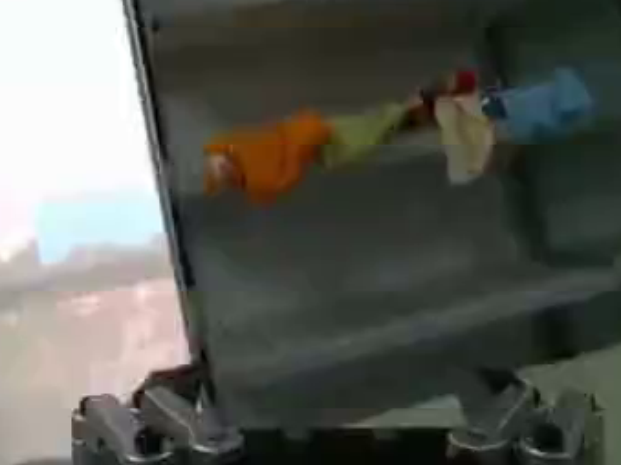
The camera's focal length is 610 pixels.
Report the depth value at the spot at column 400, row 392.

155 centimeters

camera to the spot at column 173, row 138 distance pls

144 centimeters

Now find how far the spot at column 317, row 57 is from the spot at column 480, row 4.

41 centimeters

